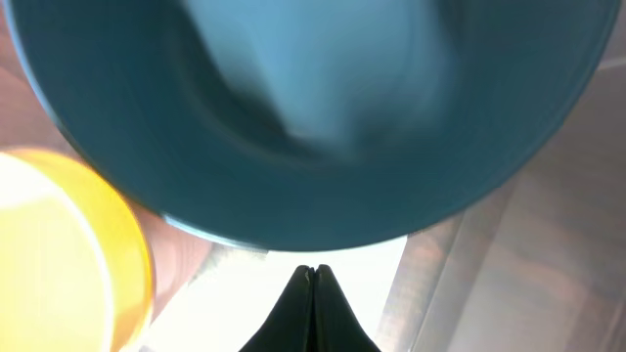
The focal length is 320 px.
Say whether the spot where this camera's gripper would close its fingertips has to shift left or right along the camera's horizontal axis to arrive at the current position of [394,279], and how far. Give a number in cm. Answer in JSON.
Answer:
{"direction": "right", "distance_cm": 4.8}

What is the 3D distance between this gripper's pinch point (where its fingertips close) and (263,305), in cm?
9.9

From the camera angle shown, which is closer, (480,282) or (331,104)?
(331,104)

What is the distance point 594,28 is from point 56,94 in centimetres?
15.3

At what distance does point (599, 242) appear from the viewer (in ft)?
0.589

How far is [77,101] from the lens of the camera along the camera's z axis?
9.8 centimetres

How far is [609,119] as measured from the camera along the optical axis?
7.01 inches

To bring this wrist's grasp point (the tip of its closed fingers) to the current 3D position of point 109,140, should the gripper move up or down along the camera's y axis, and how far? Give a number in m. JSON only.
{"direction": "up", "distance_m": 0.046}

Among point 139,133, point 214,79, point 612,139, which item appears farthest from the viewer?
point 612,139

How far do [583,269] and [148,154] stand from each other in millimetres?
232

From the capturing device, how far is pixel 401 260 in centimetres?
17.9

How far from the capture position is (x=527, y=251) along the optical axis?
0.180 m

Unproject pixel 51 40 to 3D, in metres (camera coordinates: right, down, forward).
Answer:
(-0.079, -0.041, 0.096)

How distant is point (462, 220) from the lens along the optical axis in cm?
18.1

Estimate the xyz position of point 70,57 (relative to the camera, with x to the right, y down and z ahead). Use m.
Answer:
(-0.077, -0.038, 0.101)

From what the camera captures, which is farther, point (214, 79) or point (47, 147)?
point (47, 147)

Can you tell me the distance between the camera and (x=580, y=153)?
179 mm

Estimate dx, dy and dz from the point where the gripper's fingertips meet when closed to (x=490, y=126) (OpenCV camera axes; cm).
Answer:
(5.9, -5.0, 0.7)

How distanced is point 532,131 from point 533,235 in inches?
4.78

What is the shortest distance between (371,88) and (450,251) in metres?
0.104

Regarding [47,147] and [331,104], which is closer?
[331,104]

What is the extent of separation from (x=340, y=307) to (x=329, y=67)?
0.382 ft

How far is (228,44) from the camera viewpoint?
0.151 meters

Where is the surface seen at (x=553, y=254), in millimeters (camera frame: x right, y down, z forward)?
(139, 46, 180)

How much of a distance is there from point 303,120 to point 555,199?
0.496ft

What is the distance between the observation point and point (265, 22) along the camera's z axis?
152 millimetres

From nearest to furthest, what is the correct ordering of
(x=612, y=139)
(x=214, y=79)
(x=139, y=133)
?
(x=139, y=133)
(x=214, y=79)
(x=612, y=139)
